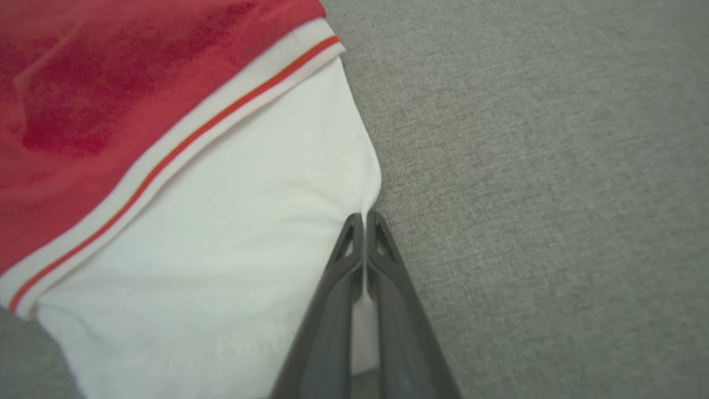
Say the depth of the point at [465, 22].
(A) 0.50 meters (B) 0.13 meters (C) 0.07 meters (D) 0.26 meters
(B) 0.13 meters
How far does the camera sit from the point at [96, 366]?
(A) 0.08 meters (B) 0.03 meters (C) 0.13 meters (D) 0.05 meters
(A) 0.08 meters
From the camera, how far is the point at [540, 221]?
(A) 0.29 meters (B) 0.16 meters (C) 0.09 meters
(C) 0.09 meters
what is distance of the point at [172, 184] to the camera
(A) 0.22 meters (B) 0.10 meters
(B) 0.10 meters
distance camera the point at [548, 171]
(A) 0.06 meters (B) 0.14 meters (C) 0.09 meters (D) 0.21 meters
(C) 0.09 meters
